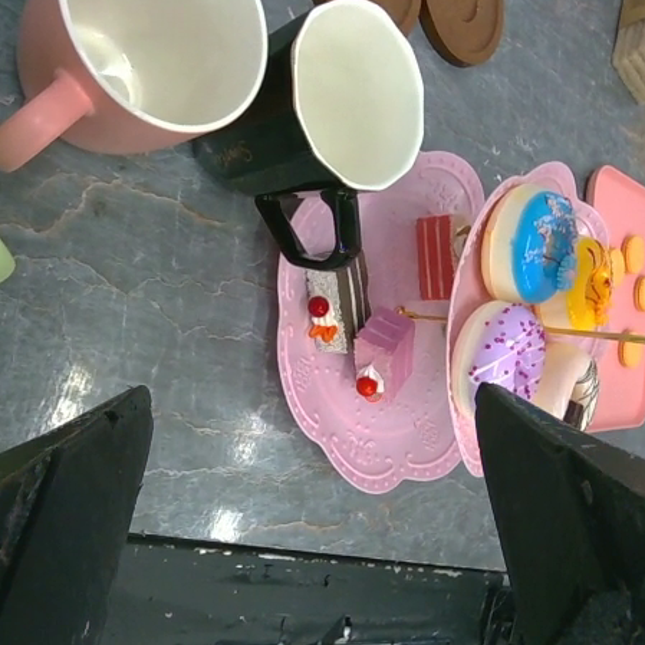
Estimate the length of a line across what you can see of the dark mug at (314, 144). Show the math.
Physical span: about 11.3 cm
Edges: (263, 216), (397, 29)
Apparent span = sqrt((397 - 263)^2 + (216 - 29)^2) = 230 px
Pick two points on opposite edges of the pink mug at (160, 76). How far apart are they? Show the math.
Physical span: about 10.0 cm
Edges: (20, 76), (262, 76)
Apparent span = 262 - 20 = 242 px
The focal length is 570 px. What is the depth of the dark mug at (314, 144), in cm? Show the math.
Depth = focal length * physical span / apparent span = 570 * 11.3 / 230 = 28.0 cm
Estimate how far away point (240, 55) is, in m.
0.23
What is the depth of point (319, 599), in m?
0.40
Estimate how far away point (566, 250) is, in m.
0.32
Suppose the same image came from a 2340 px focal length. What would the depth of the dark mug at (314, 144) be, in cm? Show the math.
Depth = focal length * physical span / apparent span = 2340 * 11.3 / 230 = 115.0 cm
